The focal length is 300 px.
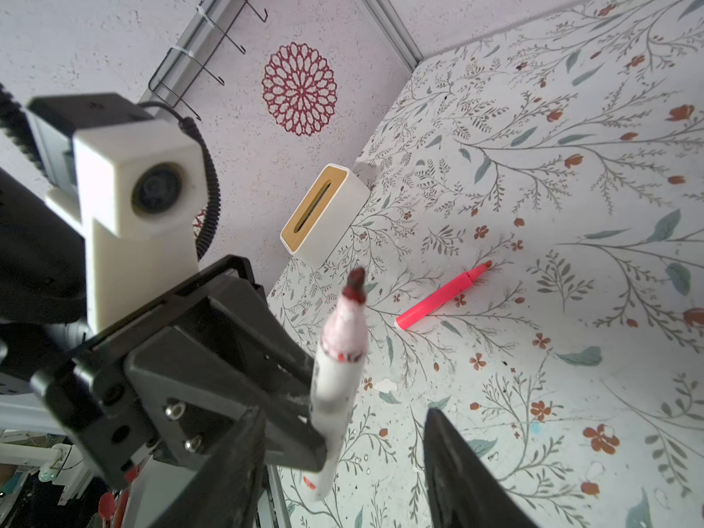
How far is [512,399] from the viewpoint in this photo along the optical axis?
24.4 cm

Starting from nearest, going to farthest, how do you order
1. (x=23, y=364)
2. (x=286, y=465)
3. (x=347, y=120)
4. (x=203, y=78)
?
(x=286, y=465) → (x=23, y=364) → (x=203, y=78) → (x=347, y=120)

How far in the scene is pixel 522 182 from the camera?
0.329 meters

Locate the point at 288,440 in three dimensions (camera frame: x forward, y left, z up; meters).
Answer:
(0.105, 0.023, -0.058)

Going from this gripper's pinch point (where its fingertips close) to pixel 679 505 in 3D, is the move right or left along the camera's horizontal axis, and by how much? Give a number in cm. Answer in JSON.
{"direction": "right", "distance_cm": 18.1}

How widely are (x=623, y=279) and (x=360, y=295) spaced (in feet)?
0.822

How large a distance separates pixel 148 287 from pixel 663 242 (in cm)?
33.3

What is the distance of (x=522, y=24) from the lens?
0.466 meters

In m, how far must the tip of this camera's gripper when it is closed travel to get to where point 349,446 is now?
0.275

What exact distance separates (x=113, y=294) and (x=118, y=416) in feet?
0.147

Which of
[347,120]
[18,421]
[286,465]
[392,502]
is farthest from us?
[347,120]

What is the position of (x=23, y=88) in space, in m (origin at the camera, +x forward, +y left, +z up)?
(0.449, 0.527, 0.263)

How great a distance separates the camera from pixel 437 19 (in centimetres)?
59.5

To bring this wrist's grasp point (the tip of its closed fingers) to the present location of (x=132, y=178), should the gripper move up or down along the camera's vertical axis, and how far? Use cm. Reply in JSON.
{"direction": "up", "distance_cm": 7.2}

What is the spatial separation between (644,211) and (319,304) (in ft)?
1.324

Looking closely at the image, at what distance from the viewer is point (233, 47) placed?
1.825 feet

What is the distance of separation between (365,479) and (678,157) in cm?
37.7

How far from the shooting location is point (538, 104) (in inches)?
14.27

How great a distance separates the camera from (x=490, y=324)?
0.926 feet

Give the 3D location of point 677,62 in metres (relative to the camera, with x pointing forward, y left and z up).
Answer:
(0.271, -0.294, 0.172)

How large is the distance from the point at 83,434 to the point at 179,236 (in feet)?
0.260

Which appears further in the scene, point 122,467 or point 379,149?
point 379,149

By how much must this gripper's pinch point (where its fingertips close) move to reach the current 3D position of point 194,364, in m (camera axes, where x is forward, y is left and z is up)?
(0.017, 0.057, 0.012)

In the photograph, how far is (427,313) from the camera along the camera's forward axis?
13.16 inches

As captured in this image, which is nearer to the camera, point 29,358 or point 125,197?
point 125,197

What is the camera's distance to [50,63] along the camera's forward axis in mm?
454

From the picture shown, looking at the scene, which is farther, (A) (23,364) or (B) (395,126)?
(B) (395,126)
